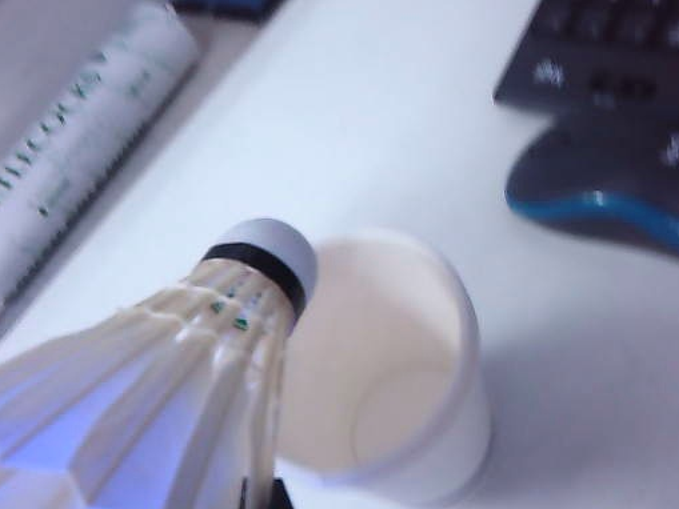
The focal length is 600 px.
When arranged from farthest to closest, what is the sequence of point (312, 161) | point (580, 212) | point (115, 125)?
1. point (115, 125)
2. point (312, 161)
3. point (580, 212)

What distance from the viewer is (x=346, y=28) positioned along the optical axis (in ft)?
1.331

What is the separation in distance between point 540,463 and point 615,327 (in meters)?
0.059

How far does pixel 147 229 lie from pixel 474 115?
0.660 ft

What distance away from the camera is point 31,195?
17.27 inches

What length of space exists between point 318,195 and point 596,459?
18.7 cm

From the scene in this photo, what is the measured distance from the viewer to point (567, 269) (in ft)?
0.826

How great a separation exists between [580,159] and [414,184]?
0.088 meters

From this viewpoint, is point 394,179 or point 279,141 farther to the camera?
point 279,141

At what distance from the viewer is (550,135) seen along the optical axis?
263mm

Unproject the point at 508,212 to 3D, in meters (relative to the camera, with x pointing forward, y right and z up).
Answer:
(0.279, 0.077, 0.019)

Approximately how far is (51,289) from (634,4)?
34.6 cm

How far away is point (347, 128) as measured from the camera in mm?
352

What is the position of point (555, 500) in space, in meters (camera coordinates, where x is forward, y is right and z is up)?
(0.208, 0.073, -0.083)

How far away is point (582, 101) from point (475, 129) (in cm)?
5.7

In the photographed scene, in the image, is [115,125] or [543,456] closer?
[543,456]

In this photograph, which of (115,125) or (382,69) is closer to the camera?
(382,69)

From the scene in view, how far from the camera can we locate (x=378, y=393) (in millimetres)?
245

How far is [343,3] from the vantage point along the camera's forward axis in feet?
1.391

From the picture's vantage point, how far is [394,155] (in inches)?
12.88

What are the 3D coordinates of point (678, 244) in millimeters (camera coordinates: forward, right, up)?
(224, 123, 4)

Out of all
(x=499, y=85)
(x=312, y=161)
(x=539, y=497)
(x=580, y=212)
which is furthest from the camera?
(x=312, y=161)

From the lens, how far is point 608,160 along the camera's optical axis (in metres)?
0.236
